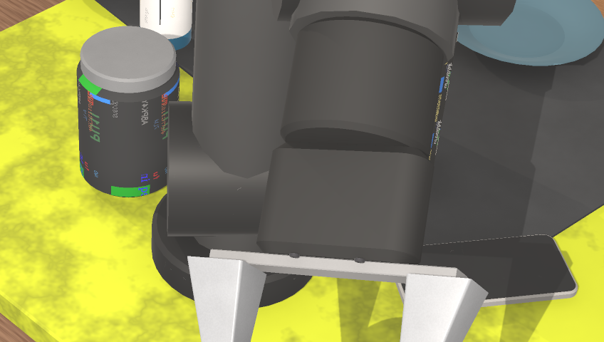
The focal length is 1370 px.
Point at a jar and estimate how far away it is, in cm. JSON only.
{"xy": [125, 110], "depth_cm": 114.1}
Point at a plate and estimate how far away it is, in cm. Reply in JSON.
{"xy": [539, 33], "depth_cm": 145.1}
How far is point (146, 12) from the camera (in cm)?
135.7
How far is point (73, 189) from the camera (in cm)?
121.5
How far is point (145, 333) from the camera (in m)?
1.091
